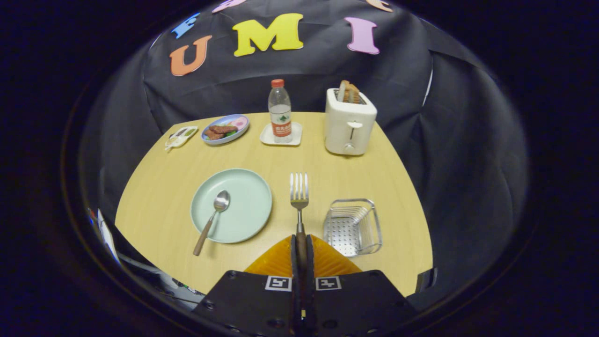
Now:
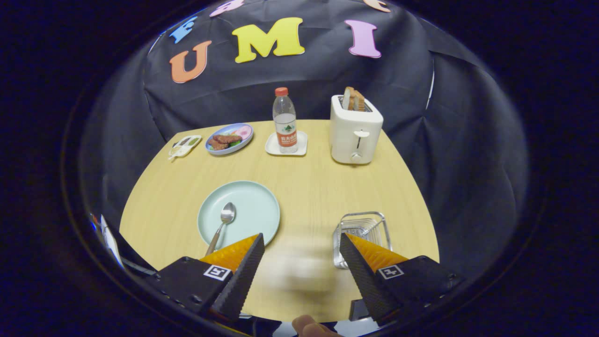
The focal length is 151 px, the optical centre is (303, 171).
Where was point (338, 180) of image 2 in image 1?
[330, 170]
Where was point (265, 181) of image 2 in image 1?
[259, 170]
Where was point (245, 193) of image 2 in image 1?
[239, 181]
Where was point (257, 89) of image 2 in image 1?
[254, 82]
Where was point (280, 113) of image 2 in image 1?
[275, 103]
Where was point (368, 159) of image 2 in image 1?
[361, 151]
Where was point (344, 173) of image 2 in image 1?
[337, 163]
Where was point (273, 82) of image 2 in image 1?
[271, 75]
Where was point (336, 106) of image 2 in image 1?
[331, 98]
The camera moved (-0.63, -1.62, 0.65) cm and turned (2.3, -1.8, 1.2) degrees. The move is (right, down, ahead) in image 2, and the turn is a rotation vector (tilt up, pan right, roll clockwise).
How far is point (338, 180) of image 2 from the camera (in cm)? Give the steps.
Same point in image 1: (330, 170)
Lens distortion: small
With the camera's turn undone = (330, 170) rotated by (-2.3, 1.8, -1.2) degrees = (335, 175)
Parallax in y = 175 − 180 = -5 px, too small to triangulate
Depth ≈ 39.1 cm
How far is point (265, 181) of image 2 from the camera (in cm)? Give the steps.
Same point in image 1: (259, 170)
Lens distortion: small
With the camera's turn undone = (259, 170) rotated by (-2.3, 1.8, -1.2) degrees = (264, 177)
Parallax in y = 177 − 181 = -4 px, too small to triangulate
Depth ≈ 40.2 cm
